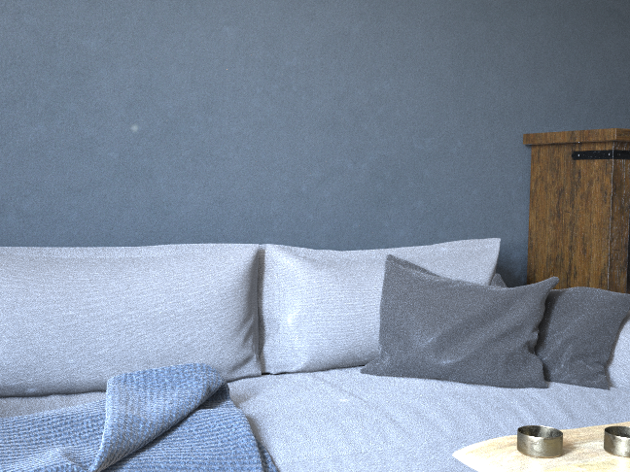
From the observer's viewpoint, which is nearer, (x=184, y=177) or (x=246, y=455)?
(x=246, y=455)

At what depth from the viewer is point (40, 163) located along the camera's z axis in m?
2.47

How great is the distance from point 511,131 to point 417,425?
1523 mm

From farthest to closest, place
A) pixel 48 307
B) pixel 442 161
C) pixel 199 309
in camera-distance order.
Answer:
1. pixel 442 161
2. pixel 199 309
3. pixel 48 307

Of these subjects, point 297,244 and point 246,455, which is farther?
point 297,244

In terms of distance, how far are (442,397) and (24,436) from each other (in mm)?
1058

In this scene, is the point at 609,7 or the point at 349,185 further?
the point at 609,7

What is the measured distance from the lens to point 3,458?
161cm

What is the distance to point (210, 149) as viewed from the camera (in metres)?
2.70

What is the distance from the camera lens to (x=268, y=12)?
109 inches

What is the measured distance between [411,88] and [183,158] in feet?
2.88

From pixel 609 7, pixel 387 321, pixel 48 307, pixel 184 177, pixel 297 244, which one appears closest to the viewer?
pixel 48 307

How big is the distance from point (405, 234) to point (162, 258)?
1031 mm

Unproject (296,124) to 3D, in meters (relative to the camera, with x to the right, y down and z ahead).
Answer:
(-0.06, -0.37, 2.83)

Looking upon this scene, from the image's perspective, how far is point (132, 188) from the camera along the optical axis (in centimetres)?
260

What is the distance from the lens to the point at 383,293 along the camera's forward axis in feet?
8.27

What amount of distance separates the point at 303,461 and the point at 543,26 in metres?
2.11

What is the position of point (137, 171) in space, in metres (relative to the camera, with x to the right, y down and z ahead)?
(-0.54, -0.20, 2.60)

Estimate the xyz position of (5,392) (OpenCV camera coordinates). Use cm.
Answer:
(-76, 39, 210)

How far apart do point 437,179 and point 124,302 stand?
134 cm

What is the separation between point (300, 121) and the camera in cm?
284

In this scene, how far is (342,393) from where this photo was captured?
2258 mm

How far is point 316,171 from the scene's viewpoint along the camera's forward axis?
2881 mm
